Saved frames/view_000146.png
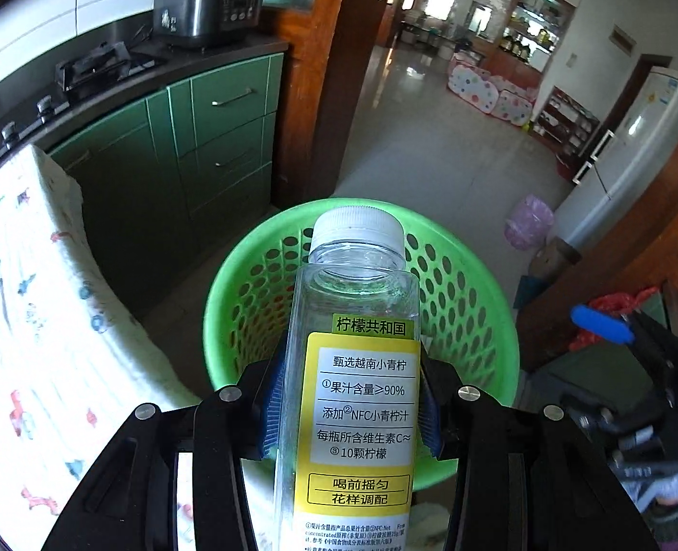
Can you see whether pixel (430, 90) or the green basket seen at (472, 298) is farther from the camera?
pixel (430, 90)
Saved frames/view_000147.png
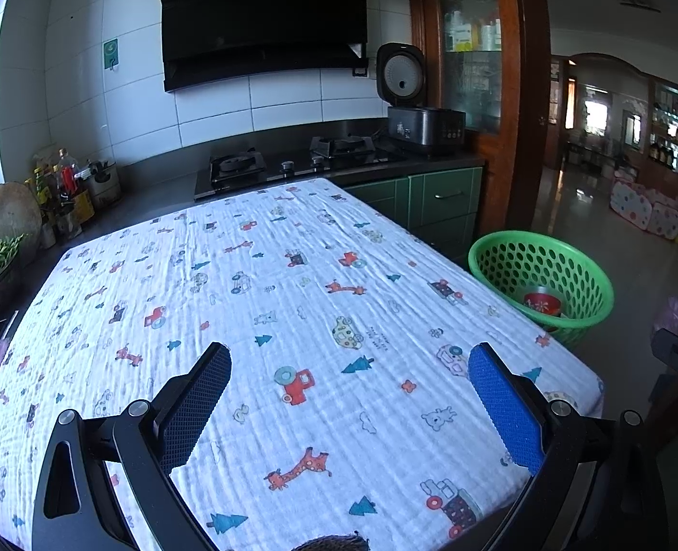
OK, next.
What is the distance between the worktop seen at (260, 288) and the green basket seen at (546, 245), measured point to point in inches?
20.6
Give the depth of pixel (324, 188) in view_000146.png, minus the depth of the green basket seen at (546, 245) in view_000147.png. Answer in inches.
32.0
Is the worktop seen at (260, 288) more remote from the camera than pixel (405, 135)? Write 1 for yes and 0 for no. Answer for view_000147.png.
0
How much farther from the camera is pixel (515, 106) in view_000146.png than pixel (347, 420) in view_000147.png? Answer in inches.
96.0
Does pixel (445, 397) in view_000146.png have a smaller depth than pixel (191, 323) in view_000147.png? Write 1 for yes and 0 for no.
1
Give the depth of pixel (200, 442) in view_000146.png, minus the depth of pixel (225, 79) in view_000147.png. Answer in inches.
-35.9
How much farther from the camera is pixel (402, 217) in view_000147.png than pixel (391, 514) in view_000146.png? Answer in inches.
38.1
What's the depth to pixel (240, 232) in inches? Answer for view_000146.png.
44.6
